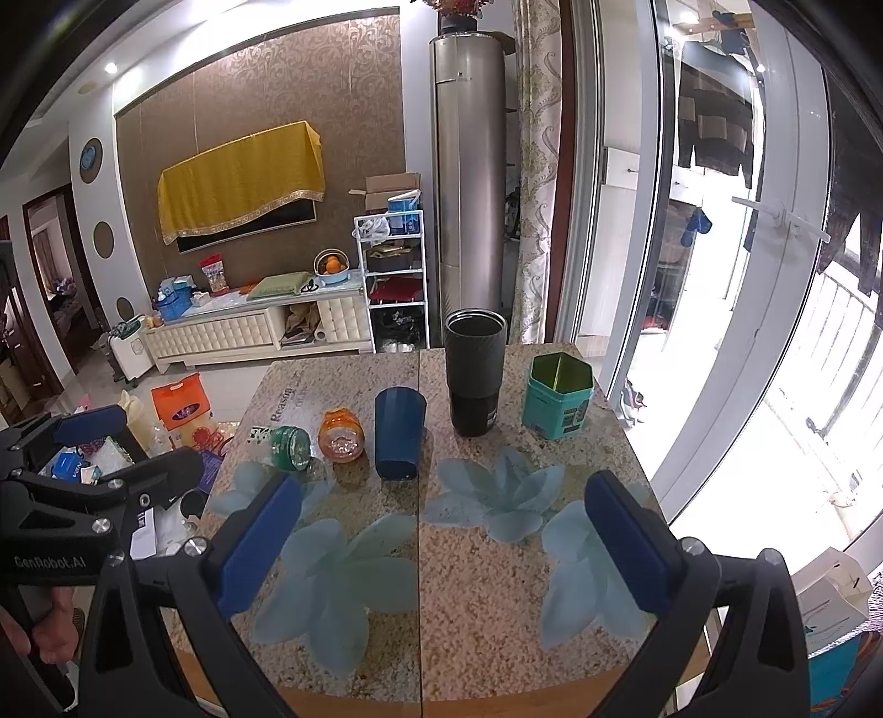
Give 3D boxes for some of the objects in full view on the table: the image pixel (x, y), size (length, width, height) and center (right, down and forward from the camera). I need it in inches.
- green plastic bottle: [285, 448]; [3.4, 1.9, 2.5]; [-8.9, 5.2, 16.7] in
- orange bottle: [341, 437]; [2.4, 2.2, 2.5]; [-5.2, 4.3, 17.7] in
- blue cup: [400, 413]; [4.2, 2.6, 2.8]; [-2.0, 4.2, 17.4] in

